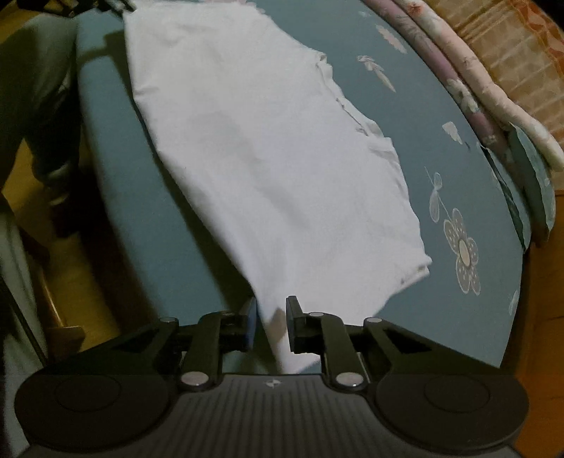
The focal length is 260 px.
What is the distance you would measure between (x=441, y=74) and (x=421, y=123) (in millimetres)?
579

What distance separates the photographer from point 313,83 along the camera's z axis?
0.976ft

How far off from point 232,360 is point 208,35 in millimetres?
359

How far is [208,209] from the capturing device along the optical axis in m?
0.158

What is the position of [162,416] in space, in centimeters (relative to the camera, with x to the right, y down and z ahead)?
(-2.3, 3.6, 4.2)

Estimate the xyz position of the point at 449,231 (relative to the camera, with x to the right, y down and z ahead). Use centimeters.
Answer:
(28.6, -2.0, 36.2)

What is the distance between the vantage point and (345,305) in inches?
7.70

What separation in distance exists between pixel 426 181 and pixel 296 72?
0.261 meters

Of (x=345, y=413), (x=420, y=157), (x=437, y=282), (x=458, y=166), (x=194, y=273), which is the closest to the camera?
(x=345, y=413)

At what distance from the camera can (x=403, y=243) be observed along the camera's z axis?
267mm

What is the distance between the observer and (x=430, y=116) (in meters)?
0.481

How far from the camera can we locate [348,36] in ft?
1.436

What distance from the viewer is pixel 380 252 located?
9.74 inches

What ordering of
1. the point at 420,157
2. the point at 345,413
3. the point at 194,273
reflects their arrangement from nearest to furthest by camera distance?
the point at 345,413, the point at 194,273, the point at 420,157

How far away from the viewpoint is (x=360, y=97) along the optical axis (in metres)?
0.352

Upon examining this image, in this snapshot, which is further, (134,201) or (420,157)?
(420,157)

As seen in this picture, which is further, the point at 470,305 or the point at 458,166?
the point at 458,166

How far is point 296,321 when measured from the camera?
10.7 cm

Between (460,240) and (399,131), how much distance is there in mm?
216

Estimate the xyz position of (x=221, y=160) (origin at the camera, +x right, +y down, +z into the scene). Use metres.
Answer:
(-0.039, -0.062, 0.186)

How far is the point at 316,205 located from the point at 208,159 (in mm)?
99

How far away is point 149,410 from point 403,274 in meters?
0.263

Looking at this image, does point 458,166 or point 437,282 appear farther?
point 458,166
